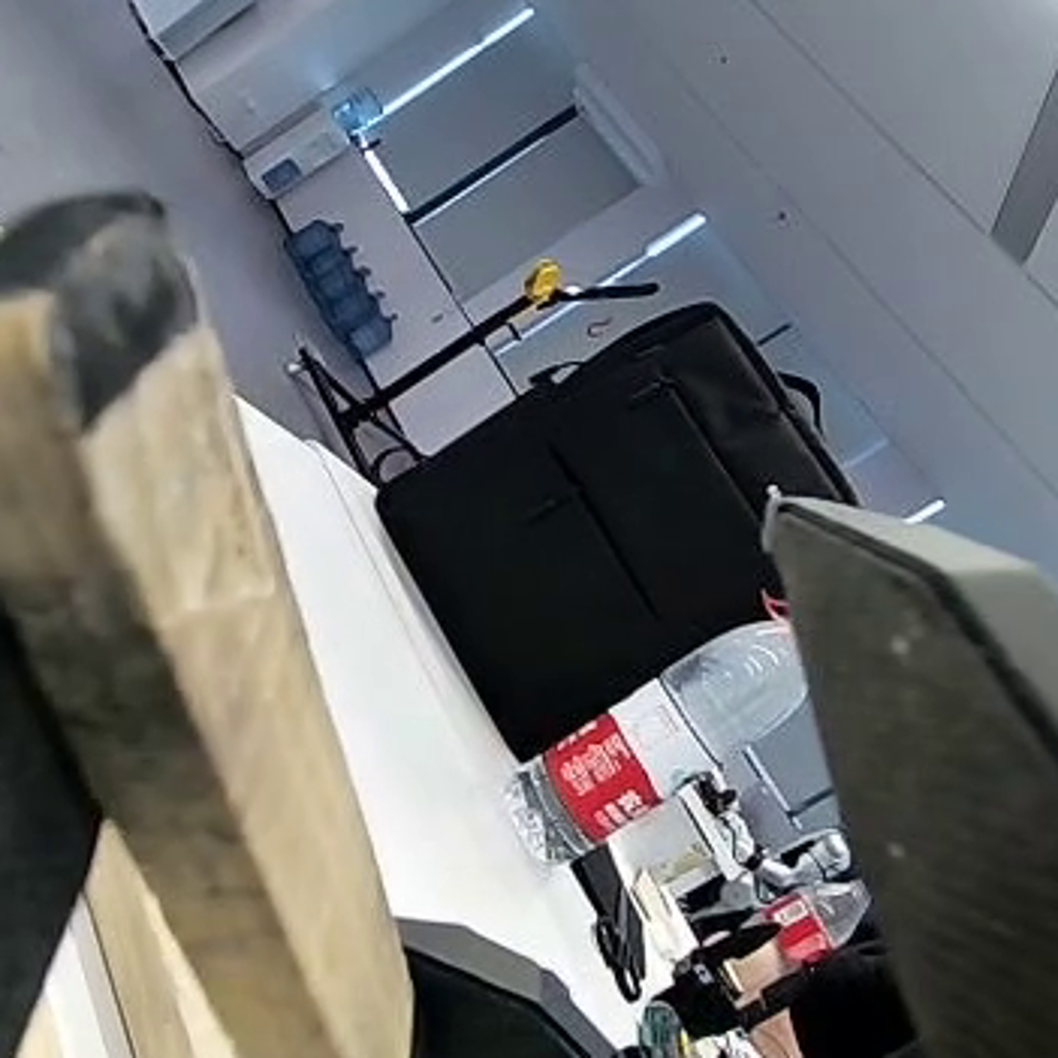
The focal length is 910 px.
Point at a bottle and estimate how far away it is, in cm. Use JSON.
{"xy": [727, 691], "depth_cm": 71.8}
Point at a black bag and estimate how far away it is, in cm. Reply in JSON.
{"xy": [580, 547], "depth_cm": 86.8}
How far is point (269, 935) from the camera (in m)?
0.084
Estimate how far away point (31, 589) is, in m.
0.062
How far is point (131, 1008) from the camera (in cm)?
24.7
